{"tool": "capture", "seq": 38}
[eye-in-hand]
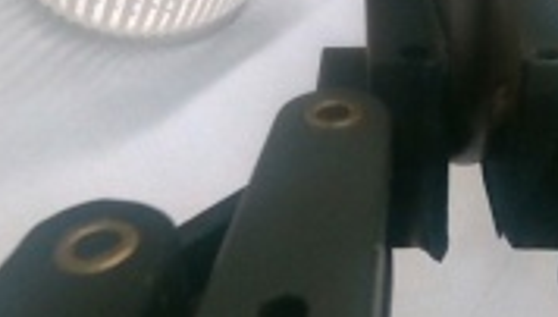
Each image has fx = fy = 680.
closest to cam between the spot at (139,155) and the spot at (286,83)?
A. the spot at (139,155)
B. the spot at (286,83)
A
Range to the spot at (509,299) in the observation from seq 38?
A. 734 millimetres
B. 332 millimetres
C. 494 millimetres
B
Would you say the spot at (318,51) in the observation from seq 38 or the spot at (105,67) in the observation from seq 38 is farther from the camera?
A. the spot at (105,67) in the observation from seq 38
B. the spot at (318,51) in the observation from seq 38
B
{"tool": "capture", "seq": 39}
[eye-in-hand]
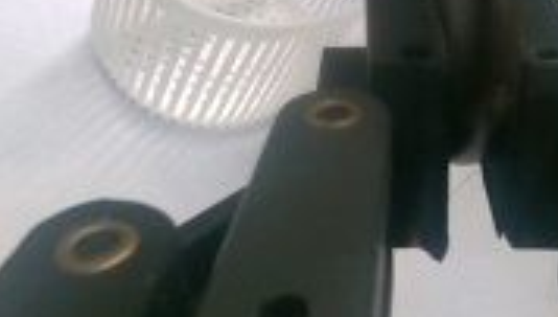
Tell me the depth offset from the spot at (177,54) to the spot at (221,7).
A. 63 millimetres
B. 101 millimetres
B
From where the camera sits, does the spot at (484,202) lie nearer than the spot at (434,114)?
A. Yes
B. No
B
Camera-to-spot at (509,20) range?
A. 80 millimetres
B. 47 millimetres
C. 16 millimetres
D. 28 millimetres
A
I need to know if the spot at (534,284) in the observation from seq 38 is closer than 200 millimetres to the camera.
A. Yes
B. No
B
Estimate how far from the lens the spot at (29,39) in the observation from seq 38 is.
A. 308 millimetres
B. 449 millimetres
A
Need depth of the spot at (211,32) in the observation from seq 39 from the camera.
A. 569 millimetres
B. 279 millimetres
B
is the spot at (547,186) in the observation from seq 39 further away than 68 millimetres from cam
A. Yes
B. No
A
